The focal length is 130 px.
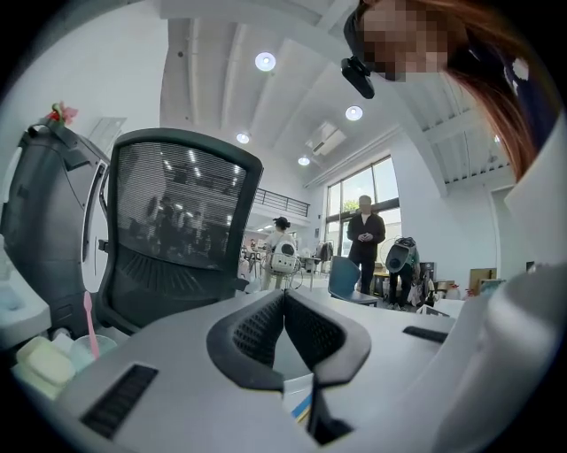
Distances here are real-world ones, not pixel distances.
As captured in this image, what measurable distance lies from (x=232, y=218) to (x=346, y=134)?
616.7 cm

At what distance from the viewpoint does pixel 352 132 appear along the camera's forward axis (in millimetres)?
4333

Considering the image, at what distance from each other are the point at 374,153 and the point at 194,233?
593.8 cm

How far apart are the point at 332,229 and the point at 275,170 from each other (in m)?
4.07

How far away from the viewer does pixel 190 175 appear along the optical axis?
0.913 ft

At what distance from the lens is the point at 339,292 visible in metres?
1.32

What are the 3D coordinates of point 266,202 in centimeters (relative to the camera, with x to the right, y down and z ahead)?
(-83.1, -113.1, 640.7)

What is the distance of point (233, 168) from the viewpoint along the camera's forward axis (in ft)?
0.97

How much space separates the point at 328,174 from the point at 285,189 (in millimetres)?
2246

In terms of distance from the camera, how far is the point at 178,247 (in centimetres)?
31.9

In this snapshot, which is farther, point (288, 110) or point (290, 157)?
point (290, 157)

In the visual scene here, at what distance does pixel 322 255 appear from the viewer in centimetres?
539.9

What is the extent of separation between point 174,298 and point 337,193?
265.45 inches

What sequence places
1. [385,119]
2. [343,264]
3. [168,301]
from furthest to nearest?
1. [385,119]
2. [343,264]
3. [168,301]

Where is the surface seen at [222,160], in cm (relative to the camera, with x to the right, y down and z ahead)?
(-14.4, -15.4, 28.5)

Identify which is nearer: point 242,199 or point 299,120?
point 242,199

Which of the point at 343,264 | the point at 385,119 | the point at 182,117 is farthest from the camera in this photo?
the point at 182,117

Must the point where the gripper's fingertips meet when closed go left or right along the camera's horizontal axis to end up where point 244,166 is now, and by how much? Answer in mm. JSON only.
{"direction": "left", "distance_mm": 103}

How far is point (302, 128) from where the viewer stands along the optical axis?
15.864 feet

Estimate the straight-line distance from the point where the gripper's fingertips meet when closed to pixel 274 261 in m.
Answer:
1.56

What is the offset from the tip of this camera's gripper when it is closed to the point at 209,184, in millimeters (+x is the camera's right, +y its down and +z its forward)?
(-188, -154, 186)

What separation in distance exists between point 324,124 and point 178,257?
5.65m

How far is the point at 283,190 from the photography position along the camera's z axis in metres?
6.76

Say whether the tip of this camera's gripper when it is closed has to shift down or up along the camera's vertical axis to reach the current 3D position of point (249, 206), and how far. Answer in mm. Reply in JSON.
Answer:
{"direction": "up", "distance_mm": 102}

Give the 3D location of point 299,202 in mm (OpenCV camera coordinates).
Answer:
(833, -1245, 7061)

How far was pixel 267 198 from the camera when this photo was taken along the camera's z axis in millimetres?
6438

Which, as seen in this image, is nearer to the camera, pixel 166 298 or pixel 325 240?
pixel 166 298
